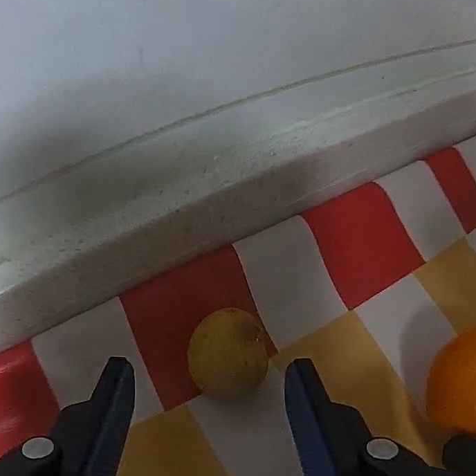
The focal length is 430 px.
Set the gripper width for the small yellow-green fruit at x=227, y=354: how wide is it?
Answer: Approx. 2.4 cm.
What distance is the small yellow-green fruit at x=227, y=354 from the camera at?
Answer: Approx. 12.5 cm.
